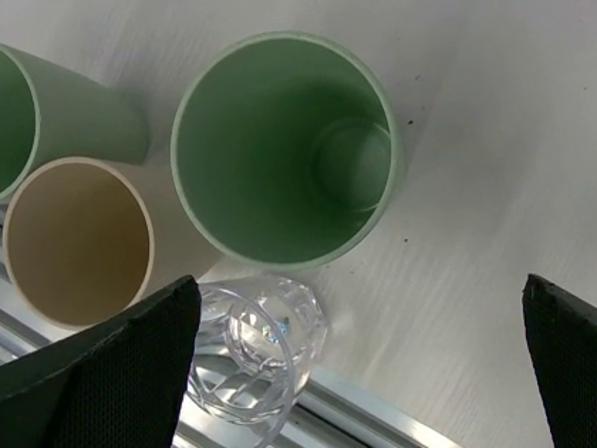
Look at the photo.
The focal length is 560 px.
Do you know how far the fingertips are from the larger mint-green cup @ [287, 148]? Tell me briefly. Close to 161 millimeters.
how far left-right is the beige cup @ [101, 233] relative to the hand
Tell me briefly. Best guess: 143 millimeters to the left.
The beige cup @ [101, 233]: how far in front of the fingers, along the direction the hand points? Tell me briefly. About 108 millimeters.
